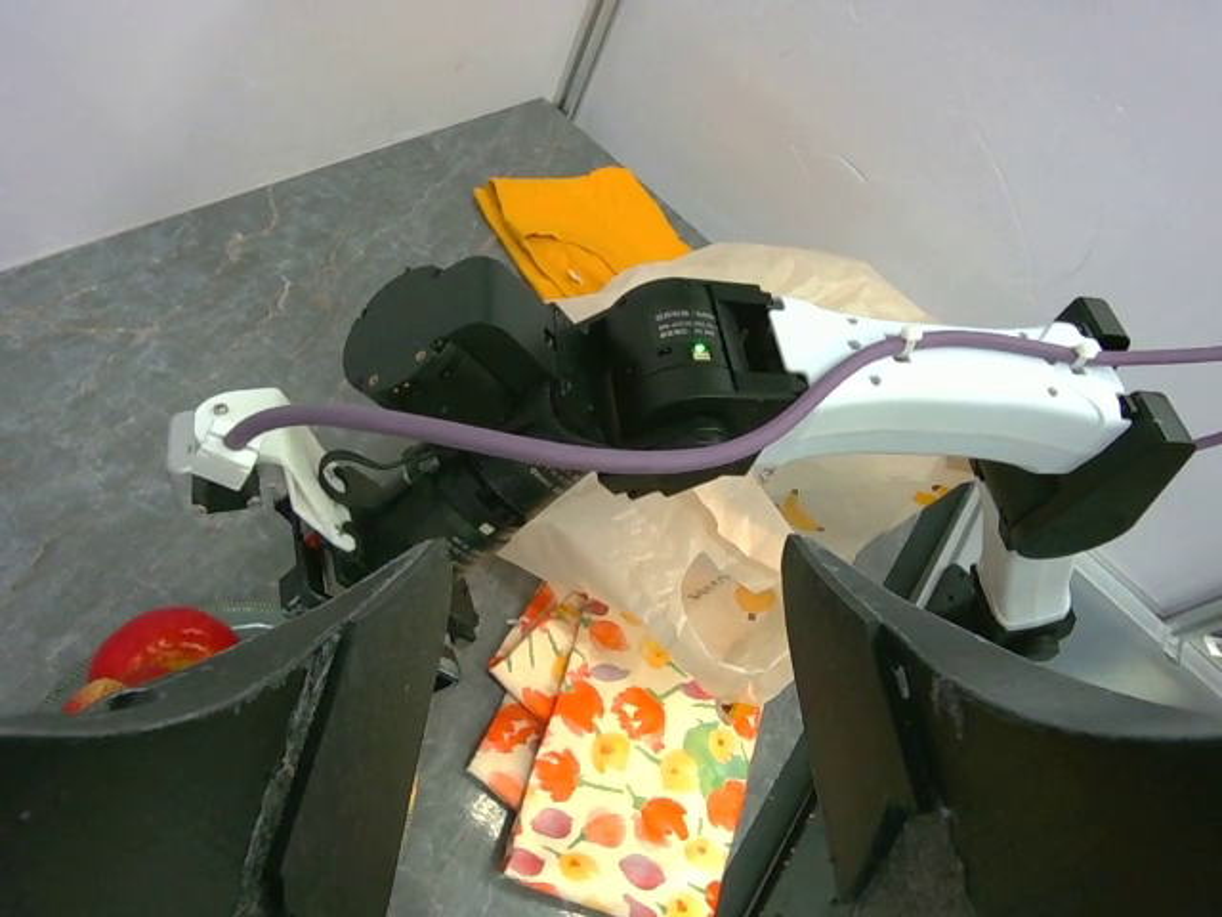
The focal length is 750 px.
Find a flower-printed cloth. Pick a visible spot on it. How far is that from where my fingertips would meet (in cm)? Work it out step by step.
Where the fingertips would meet: pixel (613, 555), depth ≈ 14.9 cm
Flower-printed cloth: pixel (634, 774), depth ≈ 52.3 cm
Ahead = object depth − fingertip depth = 52.3 − 14.9 = 37.4 cm
Right of the fingertips ≈ 1.1 cm
Down from the fingertips ≈ 20.1 cm
Distance = √(ahead² + right² + down²) = √(37.4² + 1.1² + 20.1²) = 42.5 cm
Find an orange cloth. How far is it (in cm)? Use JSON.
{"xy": [579, 230], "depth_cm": 83.9}
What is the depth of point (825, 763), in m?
0.117
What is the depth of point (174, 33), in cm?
54.2
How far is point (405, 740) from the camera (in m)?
0.118
